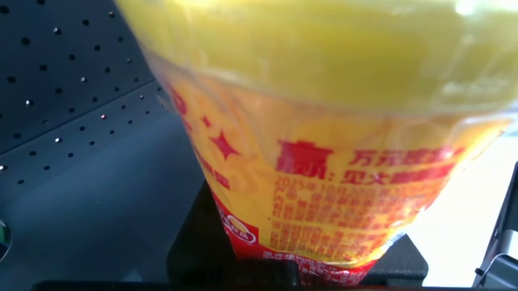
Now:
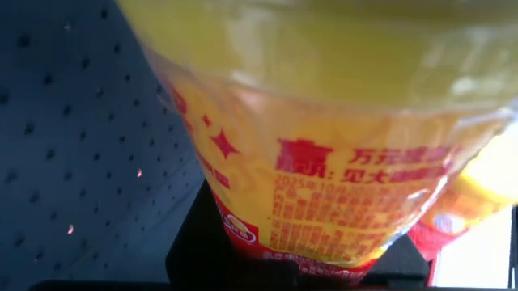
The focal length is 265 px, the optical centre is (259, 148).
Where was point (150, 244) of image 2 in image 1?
[169, 121]
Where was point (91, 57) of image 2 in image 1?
out of view
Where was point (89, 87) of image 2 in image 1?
out of view
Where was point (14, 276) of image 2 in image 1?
[69, 90]
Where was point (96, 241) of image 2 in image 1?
[127, 95]
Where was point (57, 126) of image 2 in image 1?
out of view
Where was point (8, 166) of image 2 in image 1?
out of view
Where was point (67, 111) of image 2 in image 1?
out of view
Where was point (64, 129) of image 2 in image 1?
out of view
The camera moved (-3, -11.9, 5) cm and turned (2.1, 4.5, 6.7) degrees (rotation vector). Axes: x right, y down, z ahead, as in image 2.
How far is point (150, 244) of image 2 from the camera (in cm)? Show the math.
Same point in image 1: (169, 121)
Lens distortion: small
With the camera's turn undone = (169, 121) rotated by (-2.1, -4.5, -6.7) degrees = (143, 142)
Shift in y = 142 - 244 = -102 px
Pixels from centre = 142 - 148 = -6 px
Depth = (focal length * move down - pixels from centre * move ahead) / shift = (265 * (-11.9) - (-6) * 5) / (-102) = (-3153.5 - (-30)) / (-102) = -3123.5 / (-102) = 30.6 cm
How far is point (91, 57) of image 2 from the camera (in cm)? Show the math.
Same point in image 1: out of view, so can't triangulate
Estimated depth ≈ 17.8 cm
